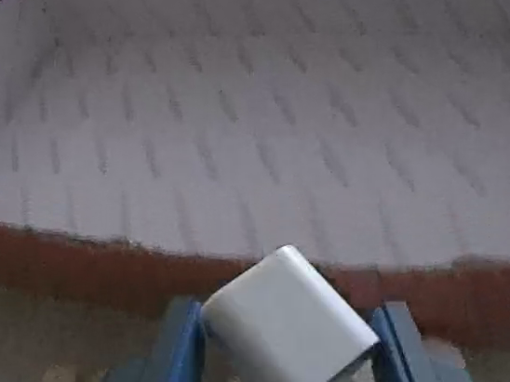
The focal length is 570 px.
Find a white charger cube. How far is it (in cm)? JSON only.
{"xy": [288, 333], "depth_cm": 10.8}
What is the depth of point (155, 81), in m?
0.29
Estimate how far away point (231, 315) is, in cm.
11.0
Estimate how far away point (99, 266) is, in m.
0.17
